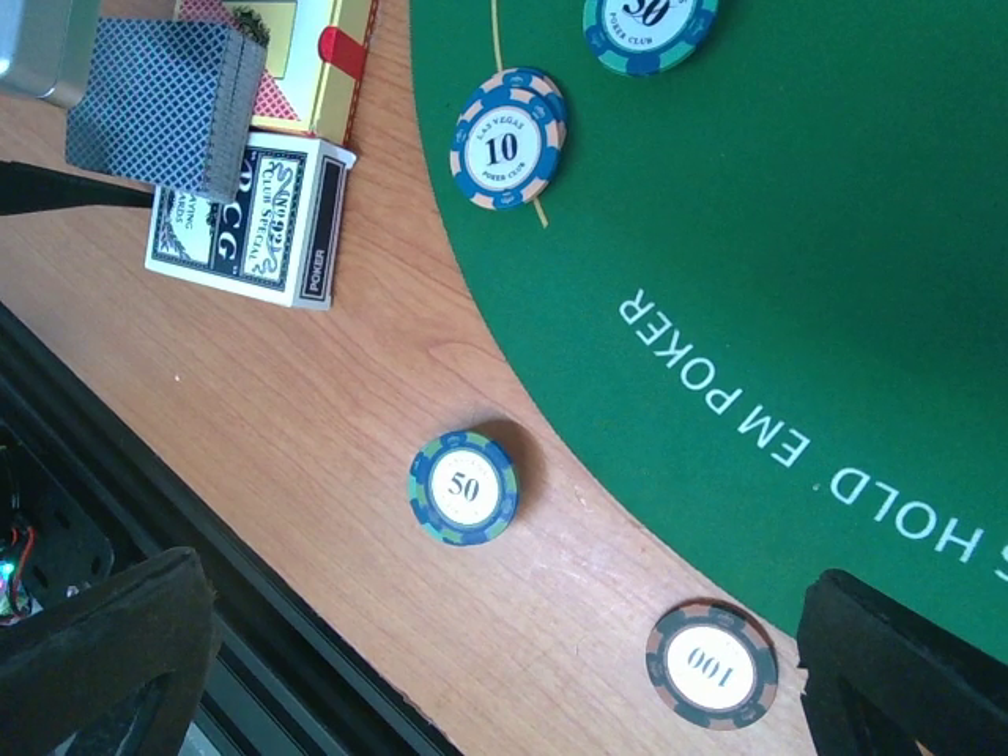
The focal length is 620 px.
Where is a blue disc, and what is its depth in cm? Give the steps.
Location: (641, 38)
Endpoints: (586, 37), (704, 37)
Span in the image = 704 − 586 = 118 px
Real span ≈ 3.6 cm
Depth = focal length × real span ÷ span in the image = 620 × 3.6 ÷ 118 = 18.9 cm
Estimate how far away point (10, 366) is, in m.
0.35
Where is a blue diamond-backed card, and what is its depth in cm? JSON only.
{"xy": [163, 117], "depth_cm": 23.9}
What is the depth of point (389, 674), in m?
0.25
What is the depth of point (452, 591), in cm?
23.4
